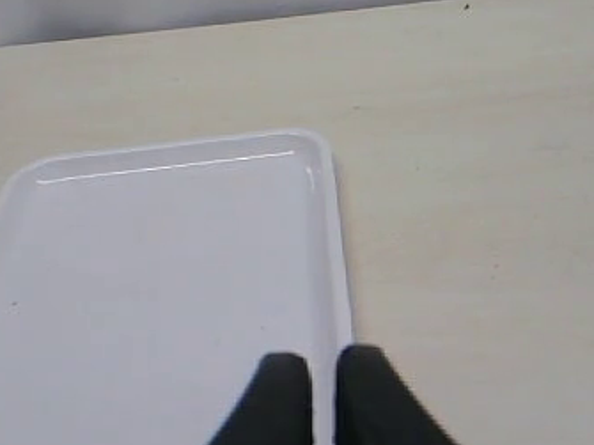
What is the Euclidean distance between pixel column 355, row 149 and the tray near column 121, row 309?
Approx. 0.174 m
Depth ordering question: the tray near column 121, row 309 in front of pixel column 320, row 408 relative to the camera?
No
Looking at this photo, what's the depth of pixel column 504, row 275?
Approx. 0.399 m
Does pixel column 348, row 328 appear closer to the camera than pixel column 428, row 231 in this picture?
Yes
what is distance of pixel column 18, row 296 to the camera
Approx. 0.431 m
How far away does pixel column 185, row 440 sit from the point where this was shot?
Approx. 0.342 m
